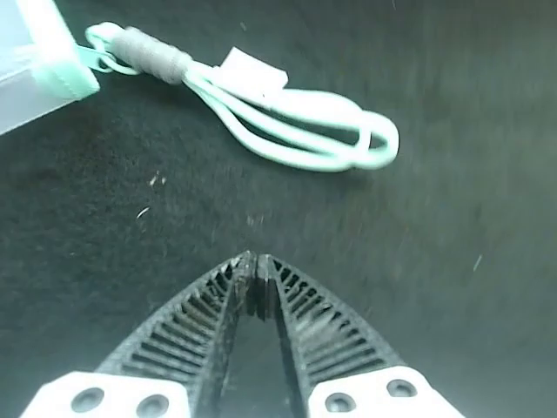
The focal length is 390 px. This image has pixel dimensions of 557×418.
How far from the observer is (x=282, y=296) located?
11.2cm

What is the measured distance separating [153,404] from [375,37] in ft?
0.743

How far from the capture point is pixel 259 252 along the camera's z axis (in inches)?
7.01

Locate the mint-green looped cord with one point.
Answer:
(287, 130)

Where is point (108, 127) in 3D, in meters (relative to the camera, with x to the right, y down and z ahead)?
(-0.088, -0.040, 0.192)

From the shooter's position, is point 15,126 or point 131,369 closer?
point 131,369

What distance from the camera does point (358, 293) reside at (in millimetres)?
176

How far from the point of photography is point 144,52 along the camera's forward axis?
18.8cm

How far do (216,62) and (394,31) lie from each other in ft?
0.361

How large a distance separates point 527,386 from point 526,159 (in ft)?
0.384

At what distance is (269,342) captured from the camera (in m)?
0.165

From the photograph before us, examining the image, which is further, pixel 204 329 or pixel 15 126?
pixel 15 126

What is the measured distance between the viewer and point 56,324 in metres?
0.158

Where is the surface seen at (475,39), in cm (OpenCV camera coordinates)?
(11.5, -10.5, 24.5)

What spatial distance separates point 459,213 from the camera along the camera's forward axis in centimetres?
19.8

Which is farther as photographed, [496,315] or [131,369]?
[496,315]

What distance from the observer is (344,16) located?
0.239m

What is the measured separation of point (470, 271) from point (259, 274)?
0.112 m
